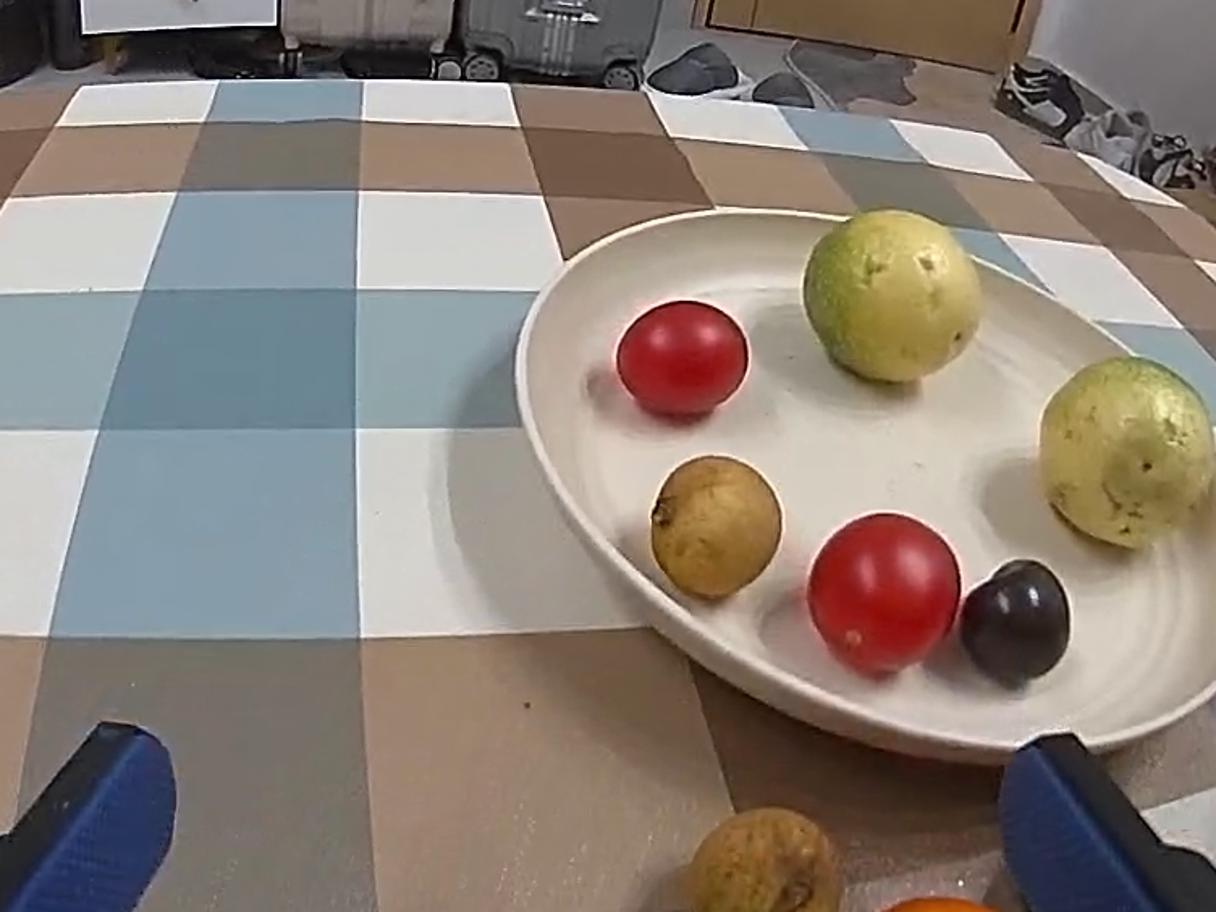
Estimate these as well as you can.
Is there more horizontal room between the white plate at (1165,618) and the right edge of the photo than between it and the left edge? no
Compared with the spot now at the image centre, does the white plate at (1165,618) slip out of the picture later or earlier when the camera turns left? earlier
